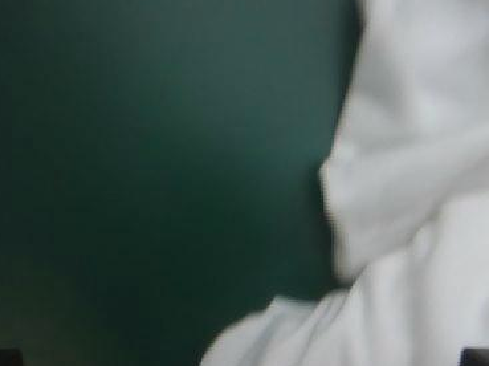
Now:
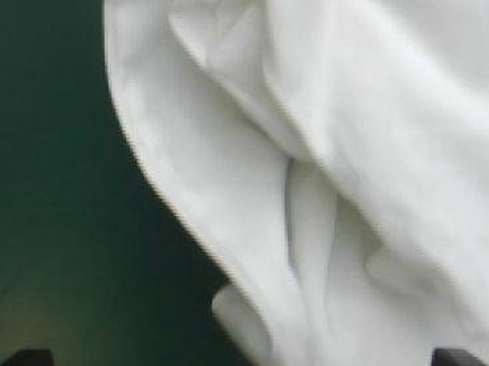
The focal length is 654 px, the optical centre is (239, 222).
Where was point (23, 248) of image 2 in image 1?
out of view
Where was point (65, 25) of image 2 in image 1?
out of view
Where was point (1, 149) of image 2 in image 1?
out of view
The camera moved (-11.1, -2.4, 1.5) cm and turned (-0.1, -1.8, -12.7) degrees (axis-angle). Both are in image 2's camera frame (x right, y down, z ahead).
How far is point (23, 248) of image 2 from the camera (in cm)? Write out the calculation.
In image 1: out of view, so can't triangulate
Estimated depth ~ 24.2 cm
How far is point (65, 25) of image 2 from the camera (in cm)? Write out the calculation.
In image 1: out of view, so can't triangulate
Estimated depth ~ 23.3 cm
